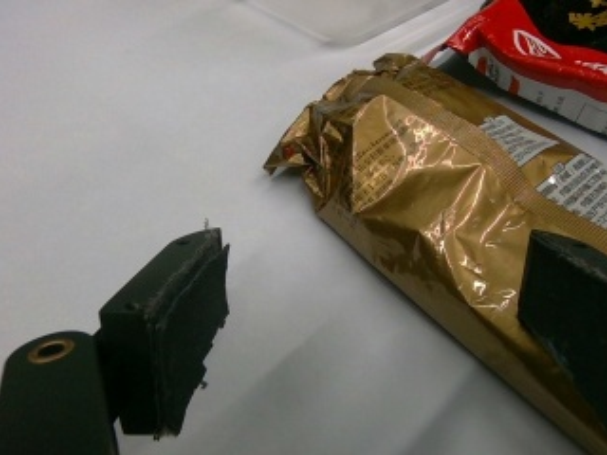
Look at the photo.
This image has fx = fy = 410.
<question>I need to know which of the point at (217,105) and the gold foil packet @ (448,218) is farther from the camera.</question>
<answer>The point at (217,105)</answer>
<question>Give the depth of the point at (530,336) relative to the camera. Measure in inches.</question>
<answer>Roughly 4 inches</answer>
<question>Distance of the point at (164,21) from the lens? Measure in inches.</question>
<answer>Roughly 11 inches</answer>
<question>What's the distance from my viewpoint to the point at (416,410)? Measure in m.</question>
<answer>Roughly 0.11 meters</answer>
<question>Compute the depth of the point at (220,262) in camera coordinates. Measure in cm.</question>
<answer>Roughly 9 centimeters</answer>
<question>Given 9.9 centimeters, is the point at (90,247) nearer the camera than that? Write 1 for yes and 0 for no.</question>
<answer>0</answer>
